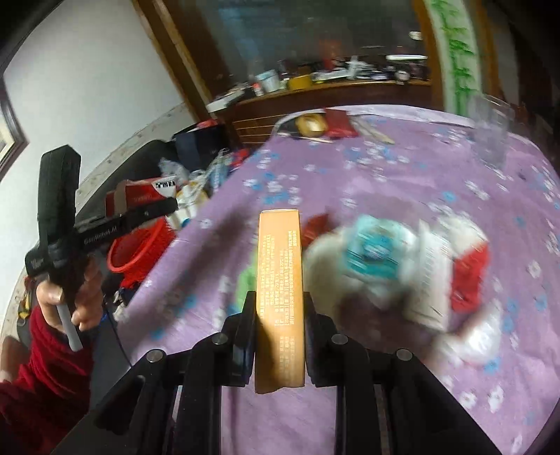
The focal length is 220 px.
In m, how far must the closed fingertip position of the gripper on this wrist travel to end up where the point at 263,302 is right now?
0.030

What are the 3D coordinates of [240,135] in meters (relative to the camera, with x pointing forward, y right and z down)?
(1.219, -0.221, -0.663)

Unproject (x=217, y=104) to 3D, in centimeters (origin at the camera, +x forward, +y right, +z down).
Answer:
(103.6, -34.5, -80.0)

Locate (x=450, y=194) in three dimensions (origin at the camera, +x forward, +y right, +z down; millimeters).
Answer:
(264, 292, -79)

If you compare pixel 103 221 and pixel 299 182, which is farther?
pixel 299 182

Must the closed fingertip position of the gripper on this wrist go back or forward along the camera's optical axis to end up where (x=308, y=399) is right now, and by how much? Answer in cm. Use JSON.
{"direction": "forward", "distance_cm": 4.0}

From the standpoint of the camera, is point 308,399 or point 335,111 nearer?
point 308,399

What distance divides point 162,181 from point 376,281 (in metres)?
0.262

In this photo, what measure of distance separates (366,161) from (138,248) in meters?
0.617

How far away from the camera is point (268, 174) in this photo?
0.466 meters

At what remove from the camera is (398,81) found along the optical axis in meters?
0.498

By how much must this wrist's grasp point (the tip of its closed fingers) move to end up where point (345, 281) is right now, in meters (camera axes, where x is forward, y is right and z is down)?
(0.079, 0.069, 0.004)

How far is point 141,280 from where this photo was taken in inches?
17.26

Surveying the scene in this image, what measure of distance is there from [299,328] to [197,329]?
226 millimetres

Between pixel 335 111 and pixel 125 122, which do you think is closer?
pixel 335 111

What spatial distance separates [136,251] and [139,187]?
398 millimetres

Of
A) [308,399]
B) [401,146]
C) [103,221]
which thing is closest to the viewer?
[103,221]

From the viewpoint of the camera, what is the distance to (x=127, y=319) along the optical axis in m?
0.317

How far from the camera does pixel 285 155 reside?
0.505 metres

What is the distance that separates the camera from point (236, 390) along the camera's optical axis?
19.5 centimetres

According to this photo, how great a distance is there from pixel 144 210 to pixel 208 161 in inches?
46.61

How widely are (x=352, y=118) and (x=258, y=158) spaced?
0.311 meters

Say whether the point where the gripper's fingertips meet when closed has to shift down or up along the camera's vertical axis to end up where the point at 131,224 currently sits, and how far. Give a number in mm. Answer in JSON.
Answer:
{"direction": "up", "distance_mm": 53}

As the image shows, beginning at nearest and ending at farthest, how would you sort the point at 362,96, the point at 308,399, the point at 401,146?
1. the point at 308,399
2. the point at 401,146
3. the point at 362,96

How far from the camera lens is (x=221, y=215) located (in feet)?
1.387

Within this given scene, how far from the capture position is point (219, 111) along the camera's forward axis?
112.9 cm

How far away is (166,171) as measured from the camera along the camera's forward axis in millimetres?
1114
